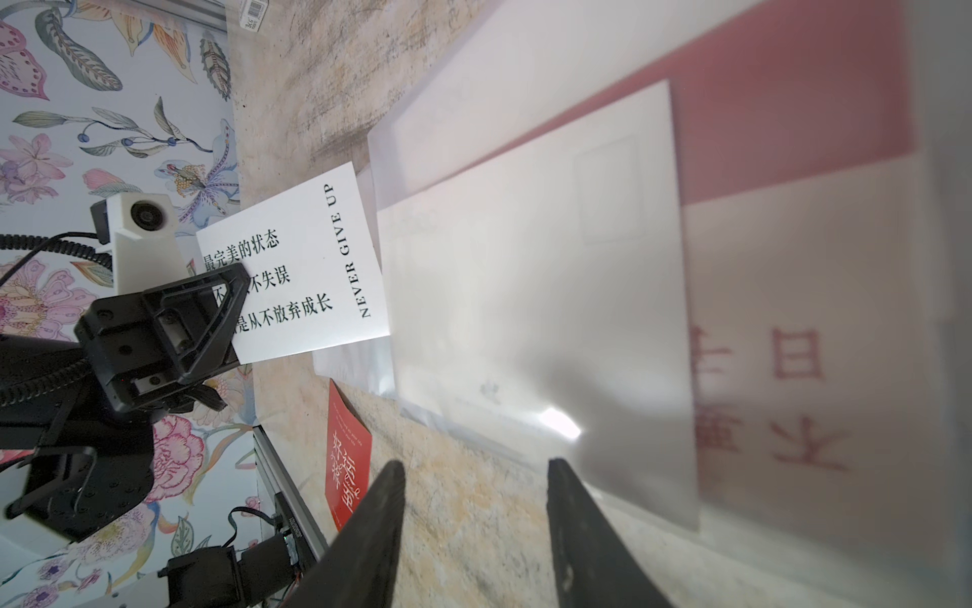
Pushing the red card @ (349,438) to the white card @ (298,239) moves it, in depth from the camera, closer
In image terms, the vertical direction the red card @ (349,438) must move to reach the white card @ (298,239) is up.
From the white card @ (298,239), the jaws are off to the right as seen in the photo.
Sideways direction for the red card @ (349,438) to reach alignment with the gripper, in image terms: right.
